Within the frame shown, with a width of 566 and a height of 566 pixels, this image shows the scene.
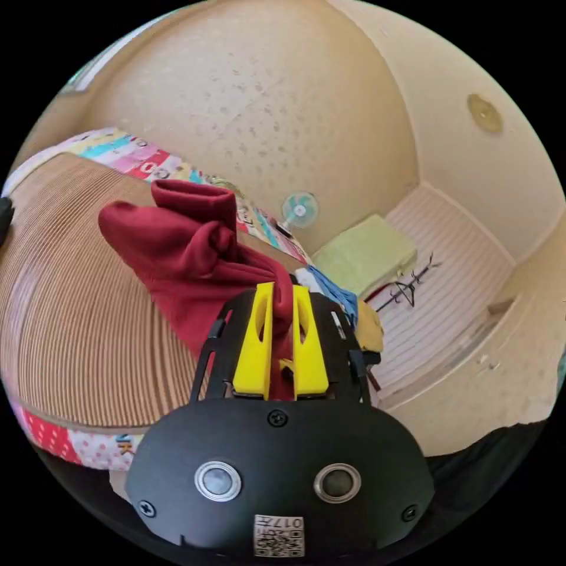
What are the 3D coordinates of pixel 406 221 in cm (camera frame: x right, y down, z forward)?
(193.4, -107.0, 210.4)

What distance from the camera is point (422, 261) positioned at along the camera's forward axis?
1.90 meters

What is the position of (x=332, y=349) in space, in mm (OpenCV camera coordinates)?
(23, 29, 76)

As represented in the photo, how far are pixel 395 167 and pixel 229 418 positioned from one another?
9.062ft

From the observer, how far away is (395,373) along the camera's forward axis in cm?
190.9

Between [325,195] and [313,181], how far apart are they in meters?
0.25

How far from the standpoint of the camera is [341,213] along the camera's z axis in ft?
6.63

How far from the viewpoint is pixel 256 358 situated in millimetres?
72

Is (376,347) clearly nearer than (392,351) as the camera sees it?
Yes

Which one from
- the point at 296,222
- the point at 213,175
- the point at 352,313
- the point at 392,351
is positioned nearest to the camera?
the point at 352,313

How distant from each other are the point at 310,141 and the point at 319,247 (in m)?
1.46

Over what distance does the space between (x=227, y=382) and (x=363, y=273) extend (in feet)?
7.49

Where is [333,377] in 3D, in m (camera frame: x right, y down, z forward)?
(0.021, 0.038, 0.065)

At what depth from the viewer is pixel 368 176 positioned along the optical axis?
1.65 metres

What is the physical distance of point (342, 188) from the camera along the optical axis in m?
1.71

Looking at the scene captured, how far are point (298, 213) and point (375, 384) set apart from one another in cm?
259.1

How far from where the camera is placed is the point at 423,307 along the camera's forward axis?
6.041 feet

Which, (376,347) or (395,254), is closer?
(376,347)

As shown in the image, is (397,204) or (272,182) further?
(397,204)

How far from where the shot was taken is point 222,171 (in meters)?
1.16

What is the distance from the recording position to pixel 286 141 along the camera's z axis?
3.726 feet

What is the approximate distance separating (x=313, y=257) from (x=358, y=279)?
30.62 inches

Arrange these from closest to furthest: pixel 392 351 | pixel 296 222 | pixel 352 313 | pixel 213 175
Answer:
pixel 352 313 → pixel 213 175 → pixel 296 222 → pixel 392 351
